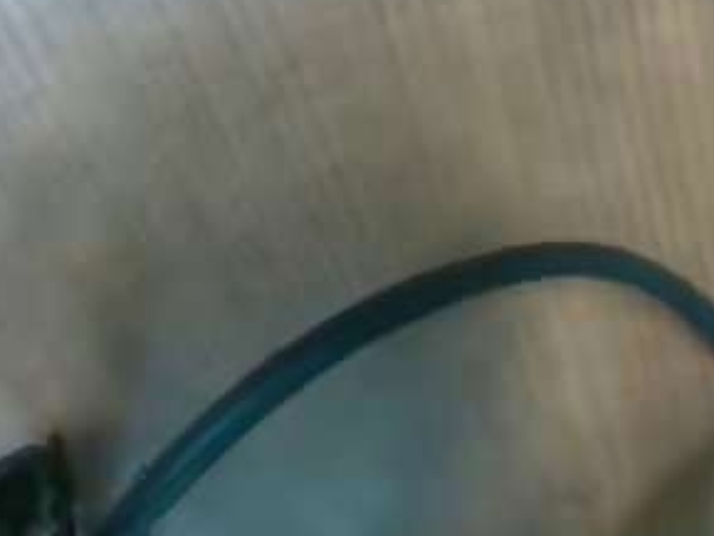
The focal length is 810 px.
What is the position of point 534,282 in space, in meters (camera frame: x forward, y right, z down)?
(0.107, 0.024, 0.002)

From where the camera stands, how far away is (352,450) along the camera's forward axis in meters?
0.114

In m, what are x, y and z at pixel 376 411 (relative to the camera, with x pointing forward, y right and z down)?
(0.112, 0.003, 0.019)

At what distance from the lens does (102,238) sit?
0.318 ft

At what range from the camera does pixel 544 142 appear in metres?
0.099

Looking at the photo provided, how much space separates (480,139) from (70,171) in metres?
0.047

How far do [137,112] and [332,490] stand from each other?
5.8 cm

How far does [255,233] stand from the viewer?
9.9 centimetres

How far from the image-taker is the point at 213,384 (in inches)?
4.20

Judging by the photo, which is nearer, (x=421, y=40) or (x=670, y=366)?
(x=421, y=40)

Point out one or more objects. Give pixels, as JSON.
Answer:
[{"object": "cable", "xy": [487, 272]}]

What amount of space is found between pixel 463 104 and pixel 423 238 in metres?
0.018

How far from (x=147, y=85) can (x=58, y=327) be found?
0.103 ft

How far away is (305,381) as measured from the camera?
108 millimetres

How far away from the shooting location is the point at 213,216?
0.320 ft

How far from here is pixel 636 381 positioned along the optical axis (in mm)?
117
